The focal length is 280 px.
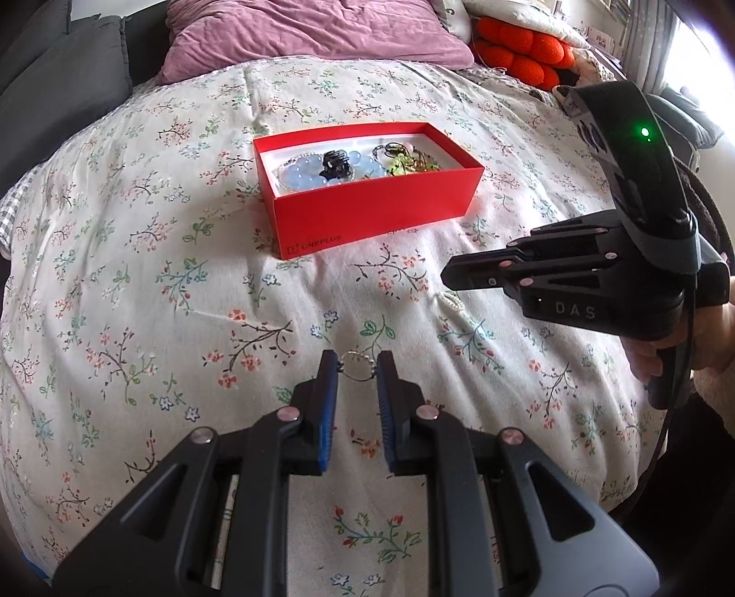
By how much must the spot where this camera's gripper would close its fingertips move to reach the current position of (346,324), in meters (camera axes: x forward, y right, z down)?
(0.049, -0.006, -0.012)

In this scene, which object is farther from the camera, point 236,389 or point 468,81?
point 468,81

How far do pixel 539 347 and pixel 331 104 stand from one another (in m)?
0.382

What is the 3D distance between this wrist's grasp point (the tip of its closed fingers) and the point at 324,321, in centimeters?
5.5

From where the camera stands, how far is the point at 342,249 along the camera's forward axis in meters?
0.212

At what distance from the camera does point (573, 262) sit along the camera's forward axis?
107 millimetres

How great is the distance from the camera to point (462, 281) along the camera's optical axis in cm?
17.3

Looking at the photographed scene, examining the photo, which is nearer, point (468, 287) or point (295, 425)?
point (295, 425)

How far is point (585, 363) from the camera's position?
16.5 cm

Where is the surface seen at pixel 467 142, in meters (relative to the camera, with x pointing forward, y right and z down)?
(0.338, 0.158, -0.207)

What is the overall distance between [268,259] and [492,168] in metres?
0.297

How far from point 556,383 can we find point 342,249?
0.195 metres

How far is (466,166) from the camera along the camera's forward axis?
8.99 inches

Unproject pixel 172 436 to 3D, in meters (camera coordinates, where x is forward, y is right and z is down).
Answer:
(0.123, -0.107, 0.086)

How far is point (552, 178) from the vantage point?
0.327 metres

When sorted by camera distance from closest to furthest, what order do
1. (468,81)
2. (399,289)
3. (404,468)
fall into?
(404,468)
(399,289)
(468,81)

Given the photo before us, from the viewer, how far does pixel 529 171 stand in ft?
1.049

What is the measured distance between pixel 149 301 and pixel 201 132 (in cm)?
25.8

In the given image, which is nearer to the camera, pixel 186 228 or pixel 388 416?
pixel 388 416

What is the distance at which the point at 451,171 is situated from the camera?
198mm

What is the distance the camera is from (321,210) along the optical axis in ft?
0.592

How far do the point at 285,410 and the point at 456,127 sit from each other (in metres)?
0.423

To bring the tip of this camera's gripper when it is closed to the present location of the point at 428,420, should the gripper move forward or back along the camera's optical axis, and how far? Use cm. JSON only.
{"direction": "back", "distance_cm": 5.6}

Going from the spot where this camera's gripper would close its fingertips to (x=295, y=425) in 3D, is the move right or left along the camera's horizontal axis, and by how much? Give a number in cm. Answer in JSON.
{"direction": "left", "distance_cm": 1.8}

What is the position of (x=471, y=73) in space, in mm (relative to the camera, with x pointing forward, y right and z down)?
(574, 325, -608)

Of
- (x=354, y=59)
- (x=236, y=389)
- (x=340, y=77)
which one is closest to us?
(x=236, y=389)

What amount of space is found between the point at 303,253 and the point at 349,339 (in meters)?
0.075
